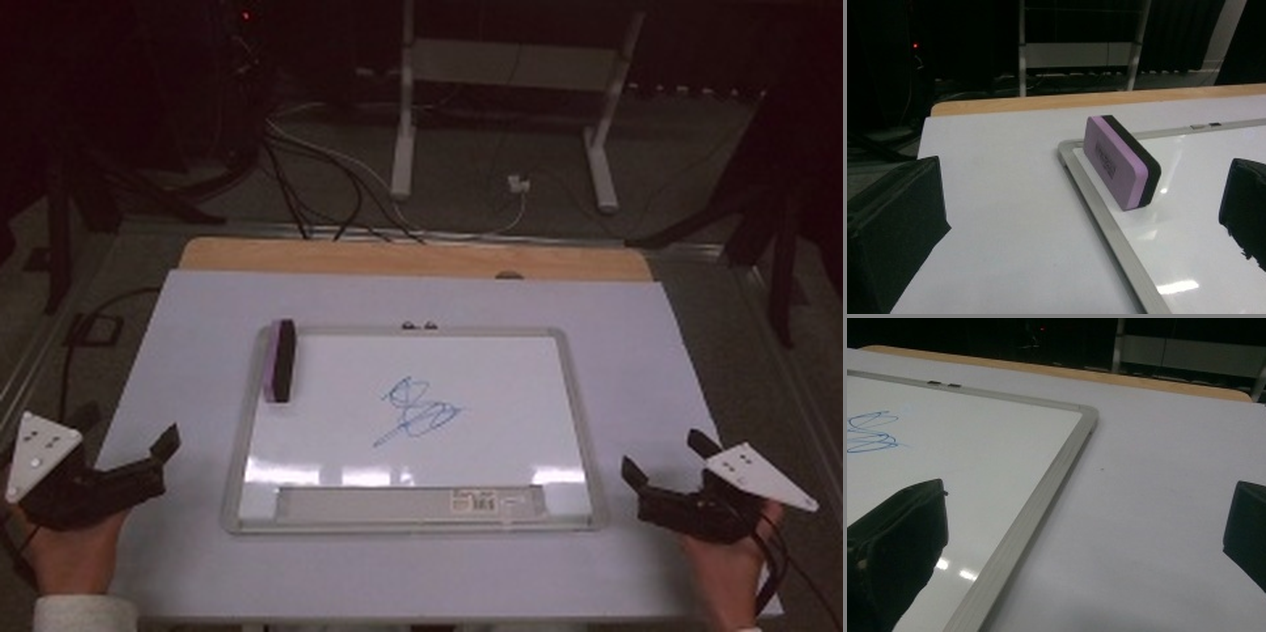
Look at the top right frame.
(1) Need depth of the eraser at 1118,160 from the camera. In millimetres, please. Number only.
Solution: 271
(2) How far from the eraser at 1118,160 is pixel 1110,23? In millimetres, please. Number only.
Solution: 1782
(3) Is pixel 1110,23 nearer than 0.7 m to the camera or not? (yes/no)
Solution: no
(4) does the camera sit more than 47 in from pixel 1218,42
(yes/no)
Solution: yes
